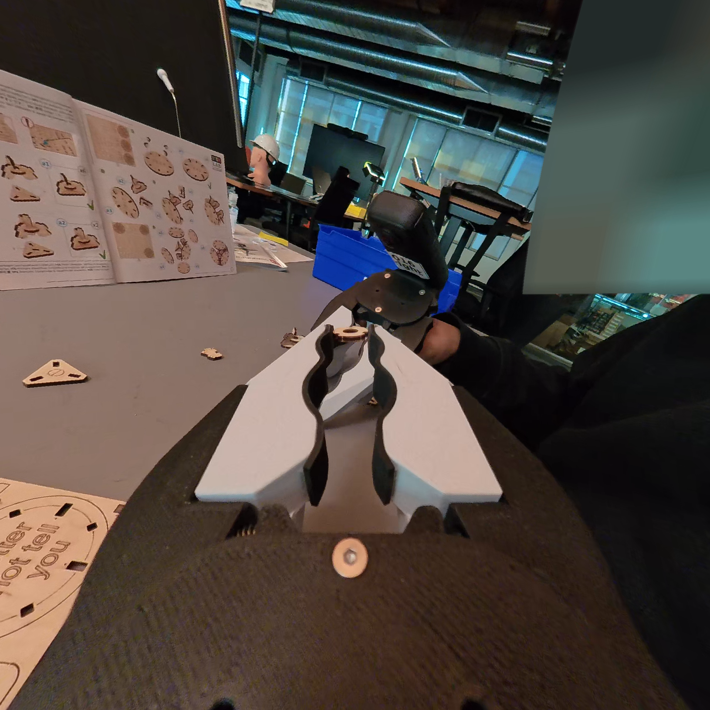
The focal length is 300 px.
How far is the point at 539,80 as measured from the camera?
3.638 meters

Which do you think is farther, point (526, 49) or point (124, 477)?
point (526, 49)

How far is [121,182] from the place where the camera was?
0.321m

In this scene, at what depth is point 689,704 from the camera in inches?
5.26

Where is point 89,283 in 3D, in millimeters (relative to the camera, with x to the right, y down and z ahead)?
(-274, -74, 308)

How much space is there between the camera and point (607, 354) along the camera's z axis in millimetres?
345

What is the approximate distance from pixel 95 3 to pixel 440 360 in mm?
508

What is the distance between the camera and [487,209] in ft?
5.112

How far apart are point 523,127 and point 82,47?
21.139ft

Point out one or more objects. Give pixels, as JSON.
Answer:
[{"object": "small wooden ring", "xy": [349, 333]}]

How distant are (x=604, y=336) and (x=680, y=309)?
521.7cm

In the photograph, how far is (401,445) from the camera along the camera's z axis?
0.075 metres

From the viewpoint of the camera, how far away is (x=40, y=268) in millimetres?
275

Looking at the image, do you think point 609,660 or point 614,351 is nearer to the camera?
point 609,660

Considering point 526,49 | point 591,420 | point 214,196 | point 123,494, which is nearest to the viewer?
point 123,494

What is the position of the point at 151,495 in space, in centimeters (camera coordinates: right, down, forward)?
(-4.3, 3.0, 6.3)

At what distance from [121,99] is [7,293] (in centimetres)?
24.1

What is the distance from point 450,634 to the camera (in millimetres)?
42
